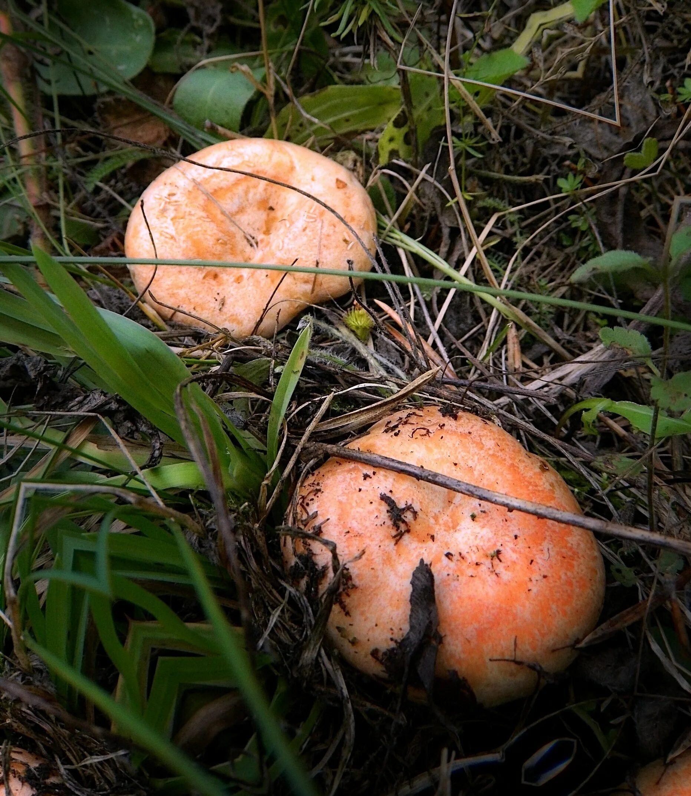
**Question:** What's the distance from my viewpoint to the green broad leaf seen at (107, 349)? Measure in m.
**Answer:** 0.179 metres

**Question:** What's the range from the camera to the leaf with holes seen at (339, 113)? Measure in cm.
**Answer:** 28.2 centimetres

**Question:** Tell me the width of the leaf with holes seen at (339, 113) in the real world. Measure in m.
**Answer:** 0.018 metres

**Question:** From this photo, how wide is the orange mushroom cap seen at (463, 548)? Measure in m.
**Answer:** 0.070 metres

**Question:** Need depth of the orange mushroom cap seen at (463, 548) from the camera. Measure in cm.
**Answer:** 18.3 centimetres

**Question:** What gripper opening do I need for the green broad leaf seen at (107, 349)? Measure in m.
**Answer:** 0.015 metres

